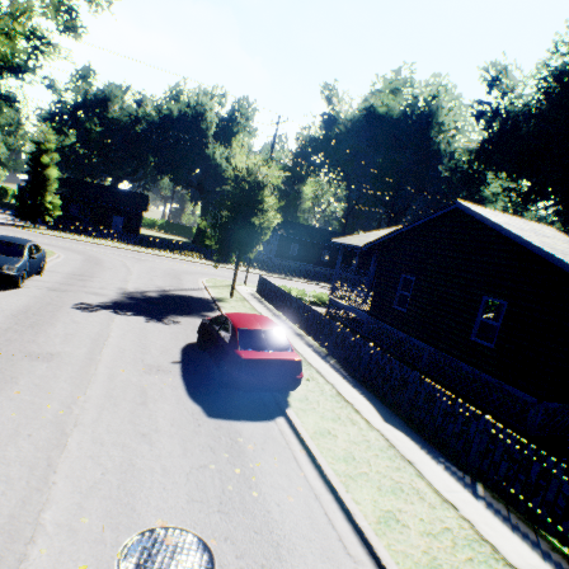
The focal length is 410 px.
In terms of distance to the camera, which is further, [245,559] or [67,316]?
[67,316]

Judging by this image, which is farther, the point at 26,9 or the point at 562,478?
the point at 26,9

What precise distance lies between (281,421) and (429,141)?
231 ft

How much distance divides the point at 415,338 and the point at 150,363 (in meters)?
11.3

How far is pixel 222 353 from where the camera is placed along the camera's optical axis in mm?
10241

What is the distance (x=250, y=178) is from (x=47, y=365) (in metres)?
15.4

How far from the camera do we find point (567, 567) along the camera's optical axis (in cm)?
615

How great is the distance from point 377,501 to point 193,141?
5493 cm

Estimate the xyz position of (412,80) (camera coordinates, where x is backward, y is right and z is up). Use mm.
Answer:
(-72963, 21783, 34975)

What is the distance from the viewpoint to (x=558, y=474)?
6986 mm

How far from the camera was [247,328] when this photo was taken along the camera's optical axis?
10.5m

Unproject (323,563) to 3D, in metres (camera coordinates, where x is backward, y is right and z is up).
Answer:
(-5.20, 0.50, -3.68)

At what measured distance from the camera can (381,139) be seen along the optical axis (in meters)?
71.5

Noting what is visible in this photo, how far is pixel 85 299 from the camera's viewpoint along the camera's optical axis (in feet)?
52.0

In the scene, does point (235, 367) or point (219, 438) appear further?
point (235, 367)

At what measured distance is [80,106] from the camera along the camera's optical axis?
65.7m

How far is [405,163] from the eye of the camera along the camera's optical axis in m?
70.1

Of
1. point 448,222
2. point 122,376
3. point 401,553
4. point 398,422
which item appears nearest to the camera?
point 401,553

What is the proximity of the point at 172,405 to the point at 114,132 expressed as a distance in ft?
226

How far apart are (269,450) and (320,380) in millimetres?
4688

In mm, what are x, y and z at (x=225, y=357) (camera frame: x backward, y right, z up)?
(-10022, -1500, -1839)

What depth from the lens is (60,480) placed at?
5.54m

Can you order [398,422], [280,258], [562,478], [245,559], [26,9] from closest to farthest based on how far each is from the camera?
1. [245,559]
2. [562,478]
3. [398,422]
4. [26,9]
5. [280,258]
